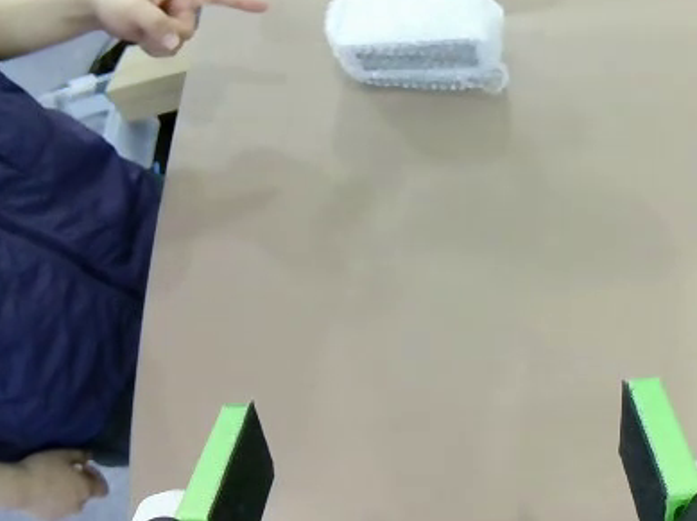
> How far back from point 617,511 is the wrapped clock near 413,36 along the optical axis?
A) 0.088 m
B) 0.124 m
B) 0.124 m
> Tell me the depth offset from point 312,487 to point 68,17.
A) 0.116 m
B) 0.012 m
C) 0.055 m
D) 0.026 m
A) 0.116 m
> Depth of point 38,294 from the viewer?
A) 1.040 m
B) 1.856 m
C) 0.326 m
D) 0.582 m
D) 0.582 m
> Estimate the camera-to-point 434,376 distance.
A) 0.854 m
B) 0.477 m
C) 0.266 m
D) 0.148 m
B) 0.477 m
